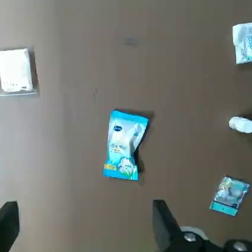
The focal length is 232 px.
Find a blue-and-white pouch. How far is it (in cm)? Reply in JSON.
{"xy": [124, 144], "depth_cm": 58.9}
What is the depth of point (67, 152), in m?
0.61
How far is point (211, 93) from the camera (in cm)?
57.4
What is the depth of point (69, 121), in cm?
59.7
